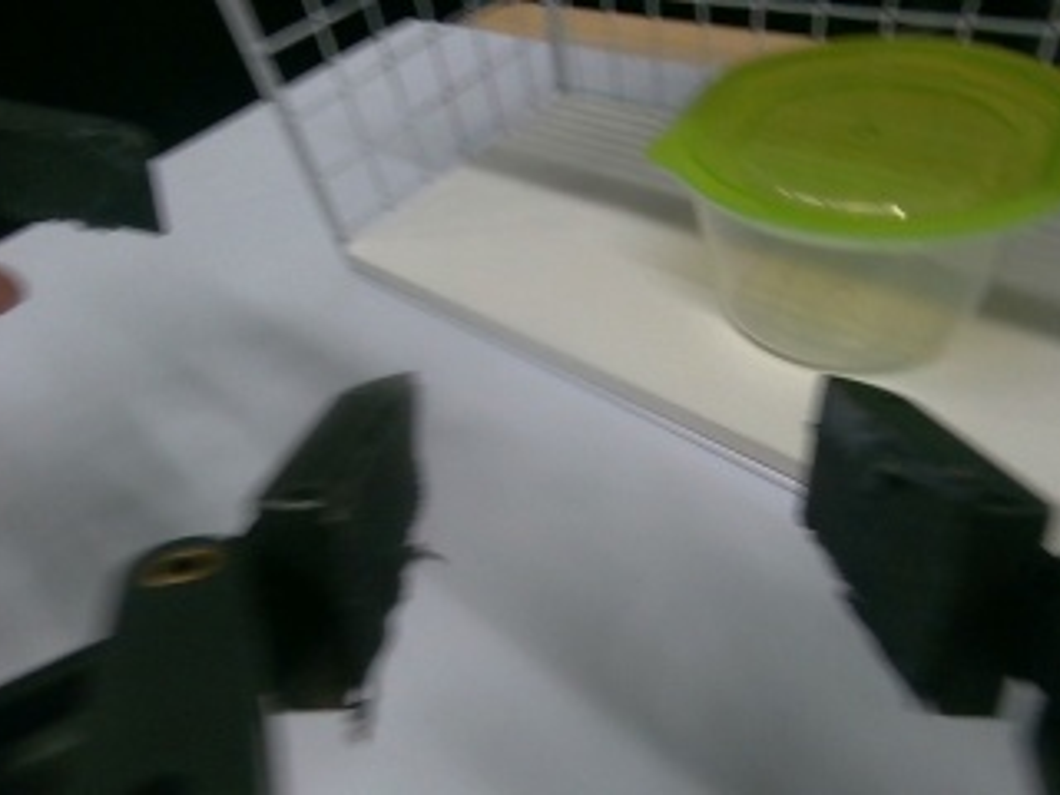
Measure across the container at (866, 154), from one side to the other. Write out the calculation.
True size ~ 9.5 cm
Opposite edges: (748, 64), (990, 276)
Apparent size = sqrt((990 - 748)**2 + (276 - 64)**2) = 322 px
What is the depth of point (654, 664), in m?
0.18
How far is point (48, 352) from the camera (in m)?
0.32
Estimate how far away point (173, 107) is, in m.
0.50
